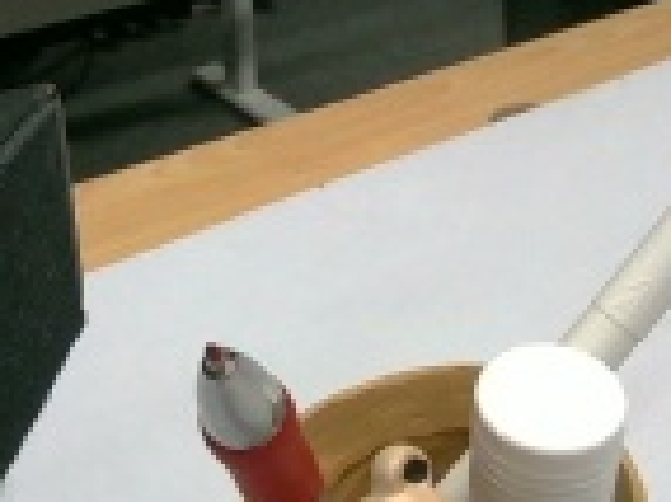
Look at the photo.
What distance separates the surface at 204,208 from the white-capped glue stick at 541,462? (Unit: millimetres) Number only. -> 316
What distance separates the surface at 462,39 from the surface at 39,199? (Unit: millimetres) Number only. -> 2172
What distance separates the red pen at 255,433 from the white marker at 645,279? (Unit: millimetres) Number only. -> 109
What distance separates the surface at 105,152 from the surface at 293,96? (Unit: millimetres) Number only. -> 382
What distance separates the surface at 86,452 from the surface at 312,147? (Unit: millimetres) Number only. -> 236
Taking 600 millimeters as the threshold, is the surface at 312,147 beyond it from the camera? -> No
